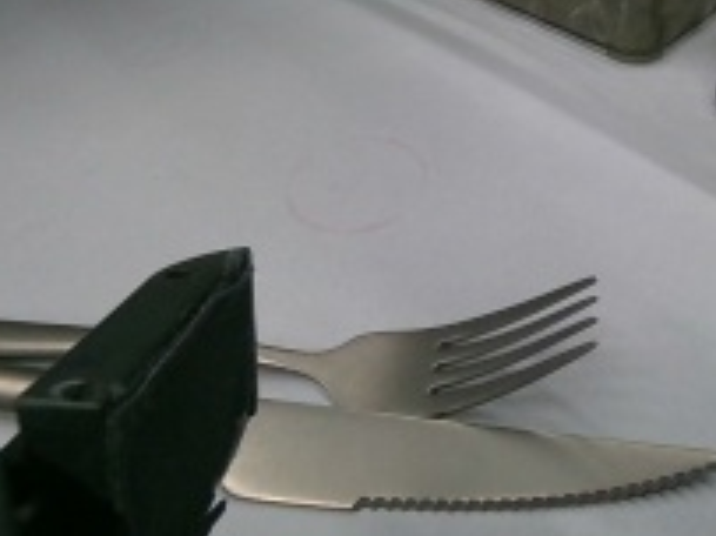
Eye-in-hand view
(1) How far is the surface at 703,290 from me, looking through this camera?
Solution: 17.0 cm
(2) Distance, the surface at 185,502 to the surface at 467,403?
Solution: 9.4 cm
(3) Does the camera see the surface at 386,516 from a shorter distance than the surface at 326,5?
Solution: yes
